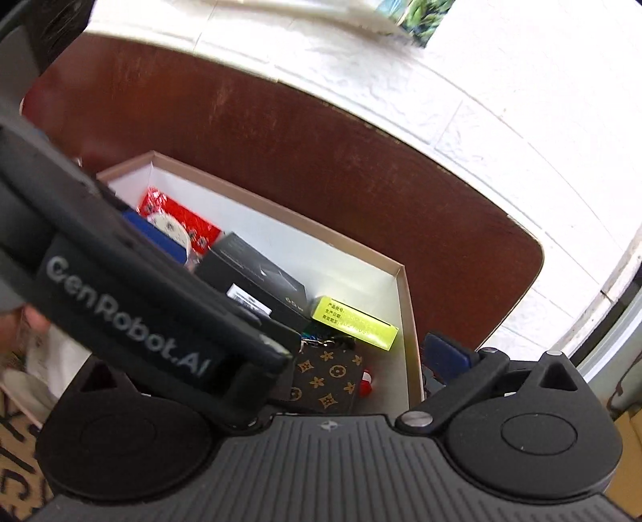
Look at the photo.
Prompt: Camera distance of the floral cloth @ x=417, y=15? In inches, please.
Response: Roughly 7.6 inches from the viewpoint.

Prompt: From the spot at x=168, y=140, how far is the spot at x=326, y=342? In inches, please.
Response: Looks like 10.7 inches.

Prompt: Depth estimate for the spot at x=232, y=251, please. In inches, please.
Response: Its depth is about 9.8 inches.

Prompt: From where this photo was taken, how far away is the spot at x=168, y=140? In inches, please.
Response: 11.0 inches.

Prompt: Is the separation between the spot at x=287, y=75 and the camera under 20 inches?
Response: yes

